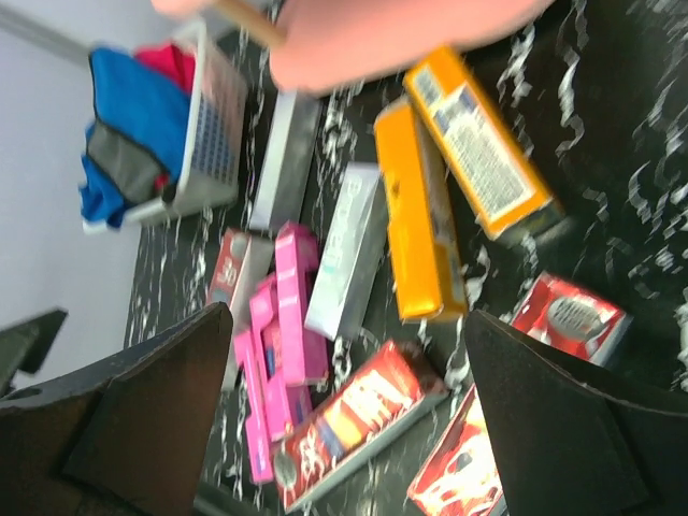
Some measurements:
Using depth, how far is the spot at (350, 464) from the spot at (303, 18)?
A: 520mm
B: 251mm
A
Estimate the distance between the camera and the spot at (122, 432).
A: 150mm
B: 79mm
B
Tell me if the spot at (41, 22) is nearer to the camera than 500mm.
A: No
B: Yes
A
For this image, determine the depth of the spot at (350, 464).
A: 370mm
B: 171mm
A
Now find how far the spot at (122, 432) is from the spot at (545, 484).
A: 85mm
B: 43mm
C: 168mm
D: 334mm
A
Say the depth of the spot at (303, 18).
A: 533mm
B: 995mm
A
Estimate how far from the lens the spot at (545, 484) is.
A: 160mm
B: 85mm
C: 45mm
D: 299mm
B
